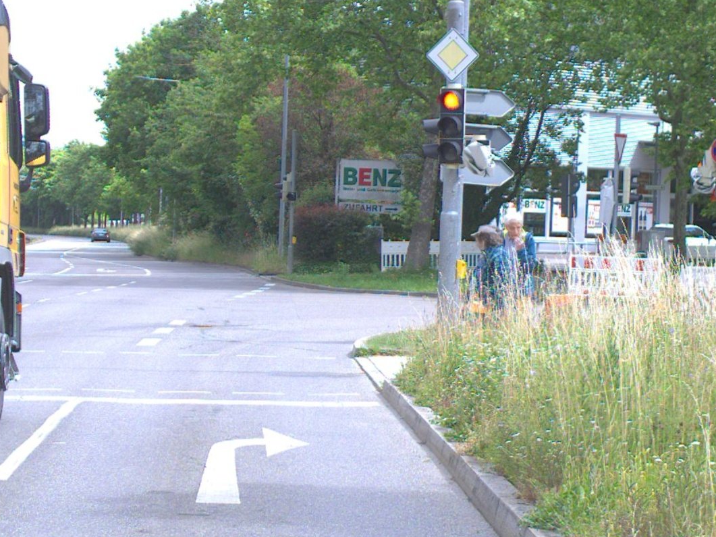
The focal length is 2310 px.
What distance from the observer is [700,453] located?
11.5 metres

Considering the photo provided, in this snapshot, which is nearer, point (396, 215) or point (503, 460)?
point (503, 460)

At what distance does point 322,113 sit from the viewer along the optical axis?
7544 cm

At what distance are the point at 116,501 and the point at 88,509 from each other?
37 cm

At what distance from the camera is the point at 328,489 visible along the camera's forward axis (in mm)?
13928

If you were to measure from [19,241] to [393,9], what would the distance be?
143ft

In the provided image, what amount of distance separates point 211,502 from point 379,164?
59.4 meters

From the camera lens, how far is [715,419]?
37.0ft

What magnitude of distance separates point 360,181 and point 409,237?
2.37 meters

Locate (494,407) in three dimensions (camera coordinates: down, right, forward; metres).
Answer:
(0.93, 0.92, 15.62)

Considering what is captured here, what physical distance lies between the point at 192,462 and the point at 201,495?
5.75ft

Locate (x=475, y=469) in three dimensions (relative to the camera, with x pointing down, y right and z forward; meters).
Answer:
(1.24, 0.73, 14.39)

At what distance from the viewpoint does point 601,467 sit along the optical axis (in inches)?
448

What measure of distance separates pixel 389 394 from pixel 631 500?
38.5ft

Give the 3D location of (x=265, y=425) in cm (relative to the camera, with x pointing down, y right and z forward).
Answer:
(123, -73, 1830)

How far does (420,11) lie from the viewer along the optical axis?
59.8m

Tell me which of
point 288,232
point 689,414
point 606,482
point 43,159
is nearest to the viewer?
point 606,482

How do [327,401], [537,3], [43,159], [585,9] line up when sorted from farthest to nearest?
1. [585,9]
2. [537,3]
3. [327,401]
4. [43,159]

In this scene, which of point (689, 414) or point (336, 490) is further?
point (336, 490)

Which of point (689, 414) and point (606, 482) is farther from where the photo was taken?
point (689, 414)

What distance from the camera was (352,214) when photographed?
7081 cm

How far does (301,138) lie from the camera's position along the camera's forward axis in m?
77.0

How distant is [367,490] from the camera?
45.2 ft
